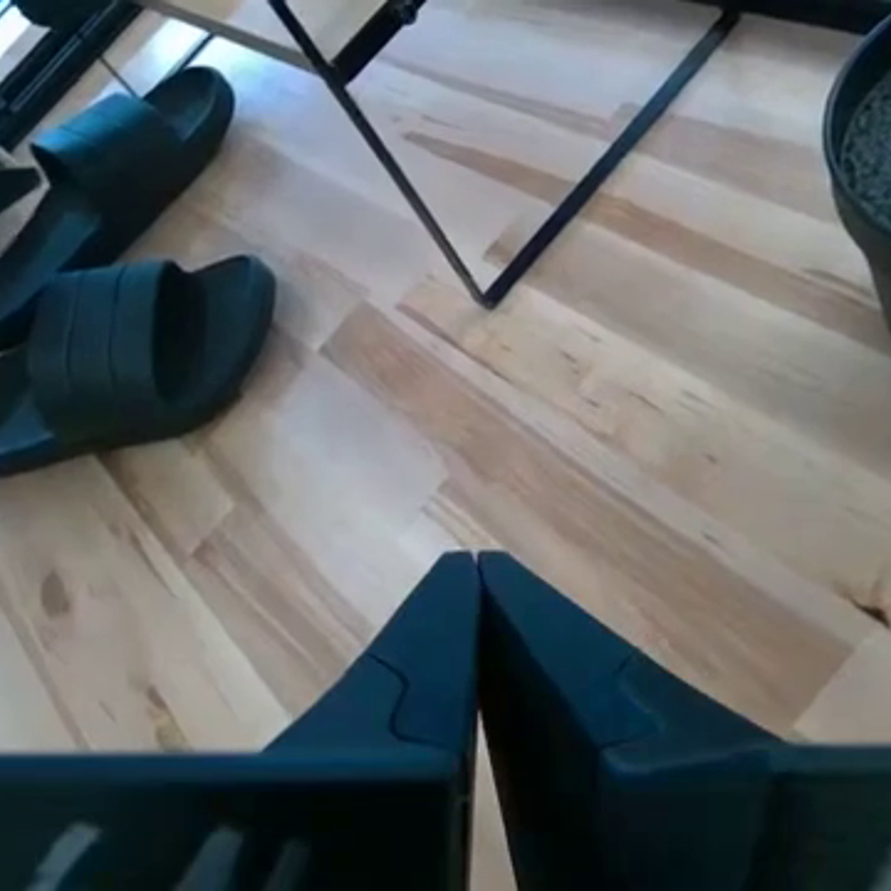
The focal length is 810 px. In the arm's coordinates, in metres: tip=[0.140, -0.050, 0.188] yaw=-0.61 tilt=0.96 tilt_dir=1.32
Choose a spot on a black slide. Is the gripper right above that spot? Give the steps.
Black slide: pixel (124, 374)
Going straight down, the gripper lands at: (715, 778)
Error right in the image ≈ -0.258 m
Error up in the image ≈ 0.208 m
Image right, in the arm's axes = (cos(yaw), sin(yaw)) = (cos(-0.61), sin(-0.61)) = (0.820, -0.573)
Image up, in the arm's axes = (-sin(yaw), cos(yaw)) = (0.573, 0.820)
Move = error right × image right + error up × image up = -0.258 × (0.820, -0.573) + 0.208 × (0.573, 0.820) = (-0.092, 0.318) m
Goal = tip + move = (0.140, -0.050) + (-0.092, 0.318) = (0.048, 0.268) m
Distance to move = √((-0.092)² + 0.318²) = 0.331 m
Lined up (within 0.02 m)? 0.331 ≥ 0.02, so no
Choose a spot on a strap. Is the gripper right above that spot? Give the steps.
Strap: pixel (102, 305)
Going straight down, the gripper lands at: (715, 778)
Error right in the image ≈ -0.269 m
Error up in the image ≈ 0.247 m
Image right, in the arm's axes = (cos(yaw), sin(yaw)) = (cos(-0.61), sin(-0.61)) = (0.820, -0.573)
Image up, in the arm's axes = (-sin(yaw), cos(yaw)) = (0.573, 0.820)
Move = error right × image right + error up × image up = -0.269 × (0.820, -0.573) + 0.247 × (0.573, 0.820) = (-0.079, 0.357) m
Goal = tip + move = (0.140, -0.050) + (-0.079, 0.357) = (0.061, 0.307) m
Distance to move = √((-0.079)² + 0.357²) = 0.366 m
Lined up (within 0.02 m)? 0.366 ≥ 0.02, so no
